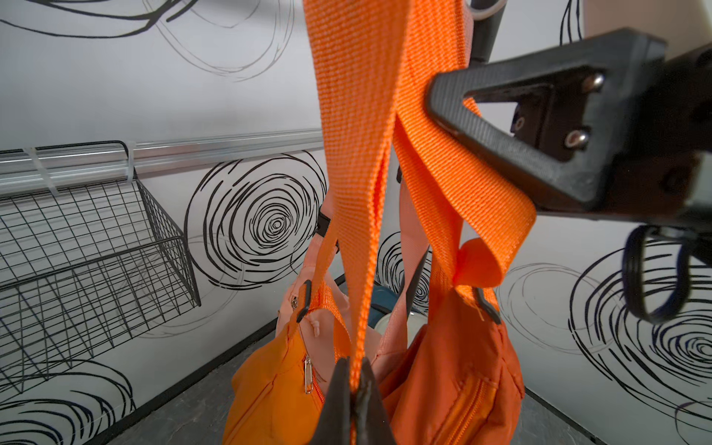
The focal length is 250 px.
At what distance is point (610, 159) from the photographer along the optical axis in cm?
9.7

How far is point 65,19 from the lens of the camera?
243 millimetres

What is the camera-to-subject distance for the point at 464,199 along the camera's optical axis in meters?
0.110

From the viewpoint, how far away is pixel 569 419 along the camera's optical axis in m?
0.552

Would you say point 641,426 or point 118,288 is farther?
point 641,426

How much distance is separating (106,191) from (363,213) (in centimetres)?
37.4

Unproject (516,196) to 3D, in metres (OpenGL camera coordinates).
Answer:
(0.074, 0.012, -0.112)

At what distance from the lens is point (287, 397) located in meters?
0.218

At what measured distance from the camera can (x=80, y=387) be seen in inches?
15.20

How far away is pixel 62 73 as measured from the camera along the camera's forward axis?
0.254 meters

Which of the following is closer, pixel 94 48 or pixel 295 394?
pixel 295 394

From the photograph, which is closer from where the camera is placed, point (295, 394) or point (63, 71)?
point (295, 394)

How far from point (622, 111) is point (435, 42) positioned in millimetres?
76

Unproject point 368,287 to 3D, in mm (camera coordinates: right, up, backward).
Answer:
(5, -19, -81)

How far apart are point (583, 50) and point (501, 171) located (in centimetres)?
5.0

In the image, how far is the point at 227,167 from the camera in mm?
423

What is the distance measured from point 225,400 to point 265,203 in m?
0.361
